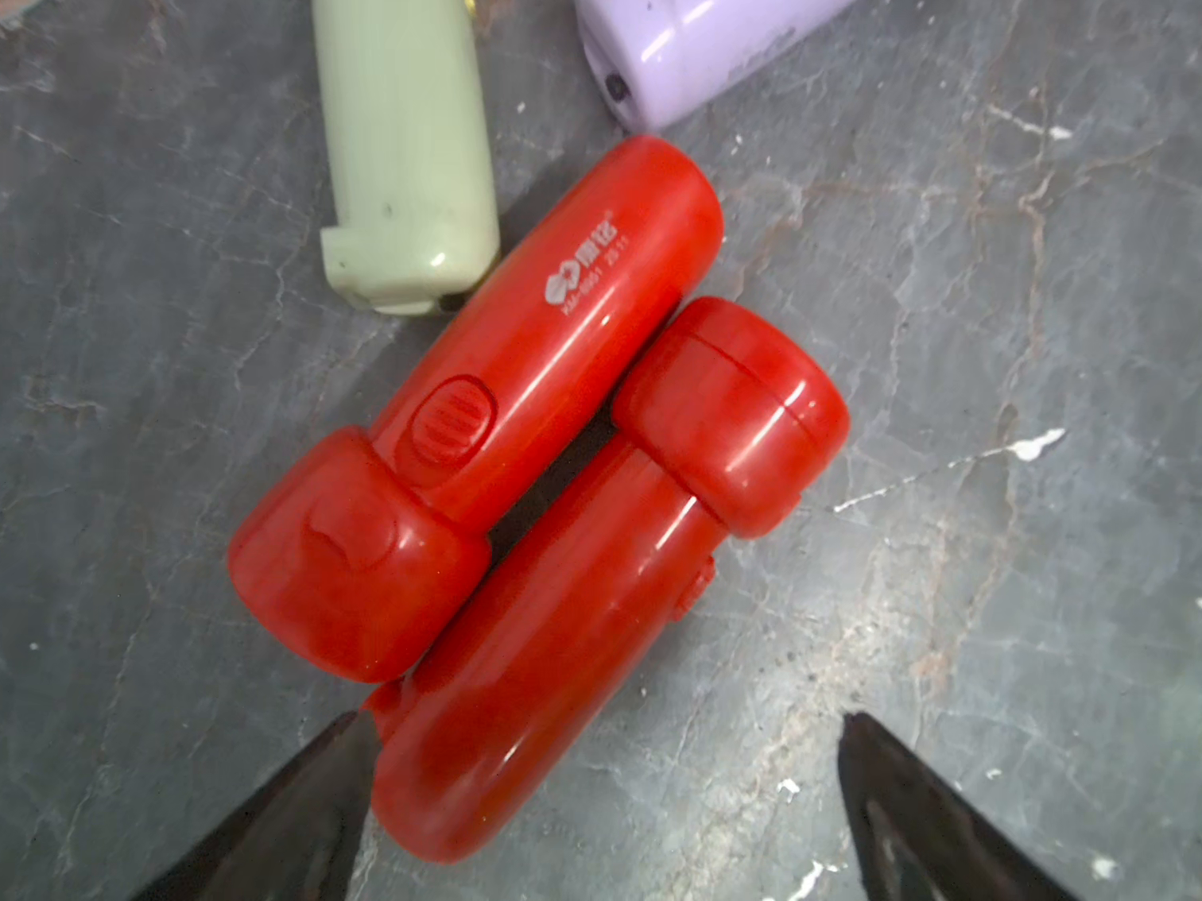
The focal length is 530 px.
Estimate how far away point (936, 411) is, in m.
0.147
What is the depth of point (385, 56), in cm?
11.5
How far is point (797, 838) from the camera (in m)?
0.138
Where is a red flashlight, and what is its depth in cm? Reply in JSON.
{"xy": [361, 551], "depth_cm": 9.8}
